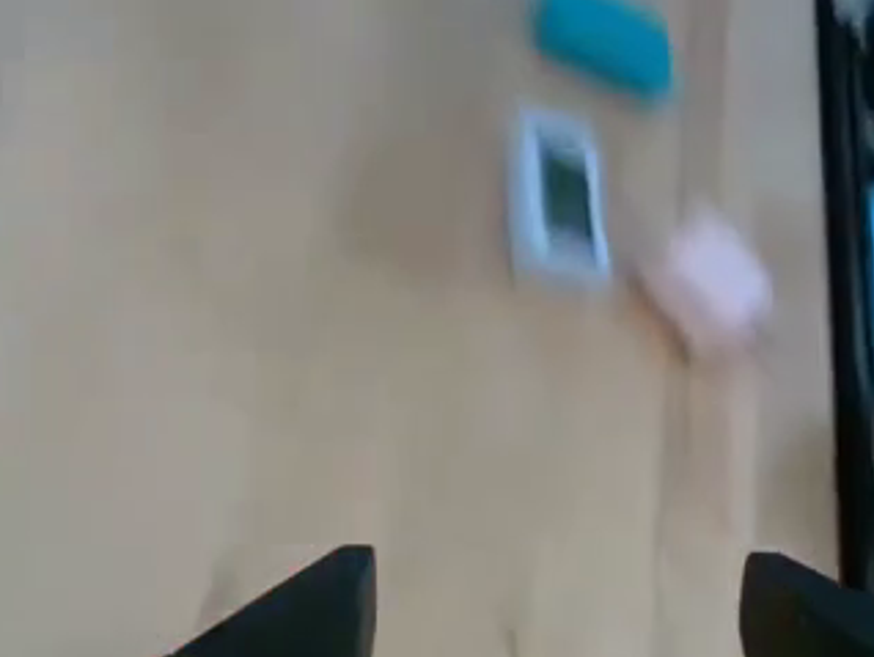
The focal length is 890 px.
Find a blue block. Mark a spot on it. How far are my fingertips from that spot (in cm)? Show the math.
Where the fingertips would meet: at (555, 588), depth ≈ 11.0 cm
Blue block: at (595, 34), depth ≈ 37.5 cm
Ahead = object depth − fingertip depth = 37.5 − 11.0 = 26.5 cm
Right of the fingertips ≈ 4.2 cm
Down from the fingertips ≈ -18.7 cm
Distance = √(ahead² + right² + down²) = √(26.5² + 4.2² + (-18.7)²) = 32.7 cm
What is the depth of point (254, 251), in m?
0.28
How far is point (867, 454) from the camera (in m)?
0.37
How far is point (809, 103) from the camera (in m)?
0.48
